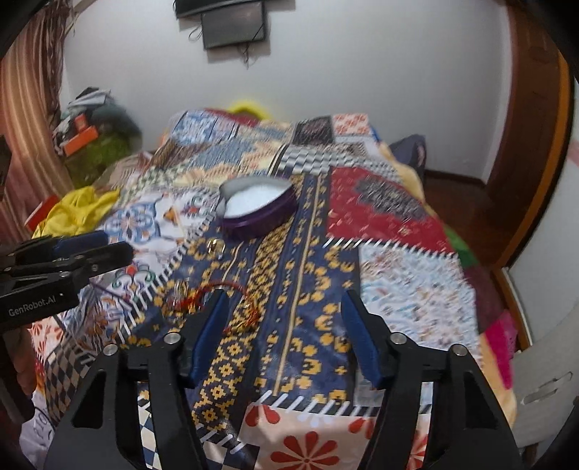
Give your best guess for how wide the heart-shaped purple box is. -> 0.094 m
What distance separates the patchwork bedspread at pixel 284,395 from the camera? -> 0.118 m
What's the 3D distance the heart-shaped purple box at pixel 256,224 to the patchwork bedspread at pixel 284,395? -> 0.169 m
